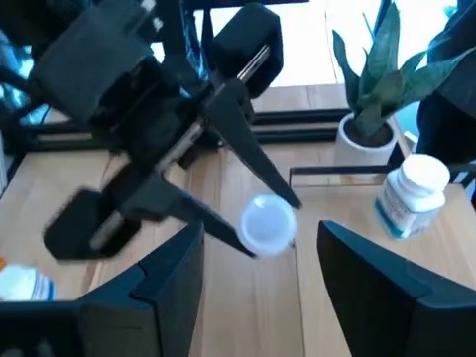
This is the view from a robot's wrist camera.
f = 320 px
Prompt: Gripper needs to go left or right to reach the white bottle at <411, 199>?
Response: right

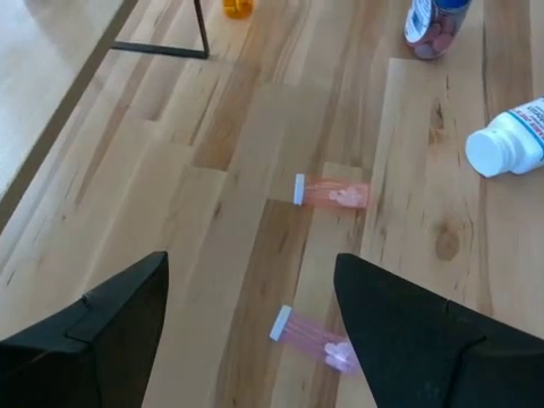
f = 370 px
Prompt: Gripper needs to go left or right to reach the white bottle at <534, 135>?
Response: right

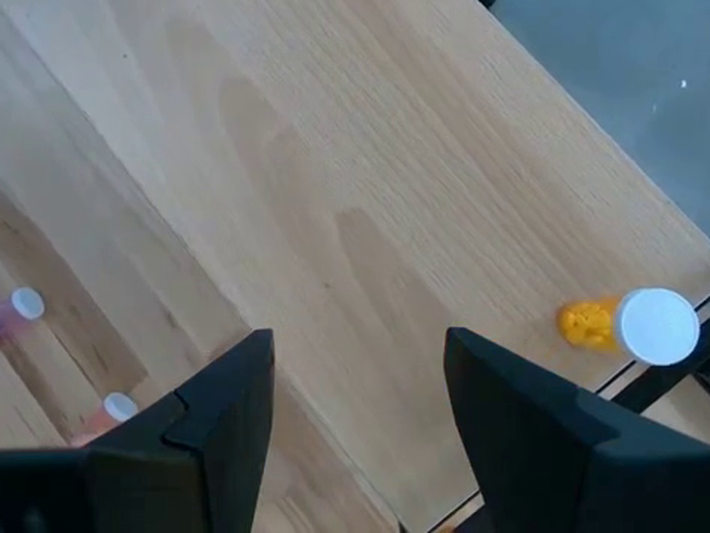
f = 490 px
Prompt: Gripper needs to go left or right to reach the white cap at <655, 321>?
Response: right

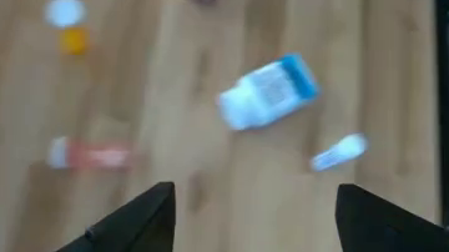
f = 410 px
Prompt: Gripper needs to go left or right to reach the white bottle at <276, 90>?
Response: right

